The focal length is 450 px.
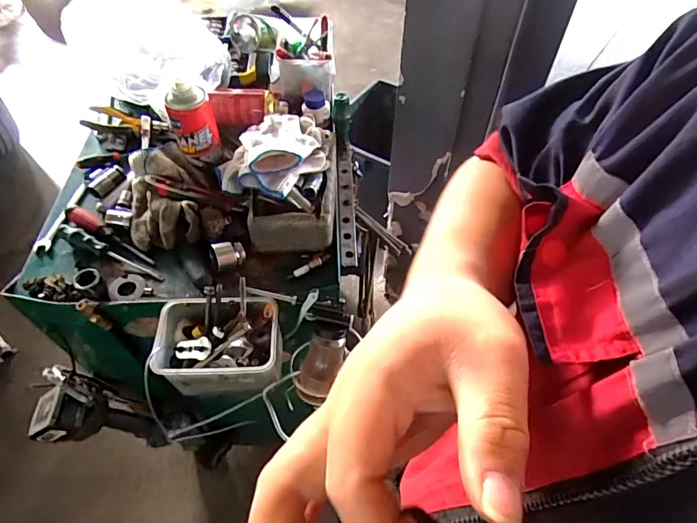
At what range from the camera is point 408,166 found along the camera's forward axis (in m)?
1.17

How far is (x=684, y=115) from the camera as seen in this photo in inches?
8.50

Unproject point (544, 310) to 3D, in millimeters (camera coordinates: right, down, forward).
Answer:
(102, 25, 236)

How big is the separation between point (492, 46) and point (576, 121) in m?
0.62

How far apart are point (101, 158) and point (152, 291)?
0.33 m

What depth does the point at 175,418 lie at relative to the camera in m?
0.94

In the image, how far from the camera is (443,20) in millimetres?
836

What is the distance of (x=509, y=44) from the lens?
0.81 meters

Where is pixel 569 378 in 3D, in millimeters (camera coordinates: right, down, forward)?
(117, 62, 239)

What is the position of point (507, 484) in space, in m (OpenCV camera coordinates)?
(0.049, 0.069, 0.140)

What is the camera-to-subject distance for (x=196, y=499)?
126.5 cm

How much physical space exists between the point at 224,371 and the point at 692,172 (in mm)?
505

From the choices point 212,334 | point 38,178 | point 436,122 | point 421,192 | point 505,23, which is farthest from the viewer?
point 38,178

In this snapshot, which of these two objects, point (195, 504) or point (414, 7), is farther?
point (195, 504)

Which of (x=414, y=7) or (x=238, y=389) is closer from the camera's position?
(x=238, y=389)

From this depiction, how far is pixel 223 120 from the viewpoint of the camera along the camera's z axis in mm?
825

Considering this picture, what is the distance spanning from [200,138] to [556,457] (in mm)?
656

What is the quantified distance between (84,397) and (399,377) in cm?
72.5

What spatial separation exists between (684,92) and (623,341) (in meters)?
0.12

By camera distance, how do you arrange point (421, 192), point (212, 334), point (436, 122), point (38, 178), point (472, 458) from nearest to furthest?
point (472, 458) → point (212, 334) → point (436, 122) → point (421, 192) → point (38, 178)

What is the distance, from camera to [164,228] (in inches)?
26.43

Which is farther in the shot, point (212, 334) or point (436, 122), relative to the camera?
point (436, 122)

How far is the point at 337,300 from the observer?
2.023 feet
